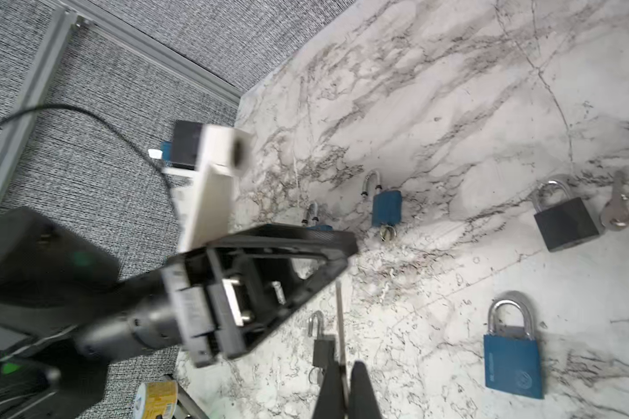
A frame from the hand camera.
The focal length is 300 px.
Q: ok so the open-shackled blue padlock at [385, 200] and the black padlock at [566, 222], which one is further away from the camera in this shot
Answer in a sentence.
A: My answer is the open-shackled blue padlock.
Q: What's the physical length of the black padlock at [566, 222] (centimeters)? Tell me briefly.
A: Looks like 5.2 cm.
